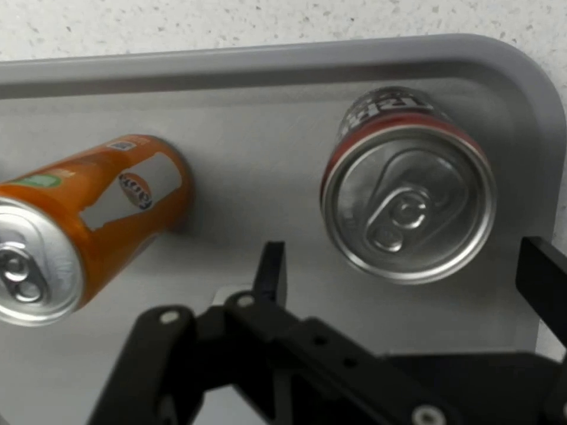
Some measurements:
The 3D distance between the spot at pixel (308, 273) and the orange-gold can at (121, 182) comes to 0.123 meters.
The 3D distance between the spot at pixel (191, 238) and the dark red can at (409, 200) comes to 0.172 meters.
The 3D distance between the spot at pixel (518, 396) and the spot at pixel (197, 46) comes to 0.215 meters.
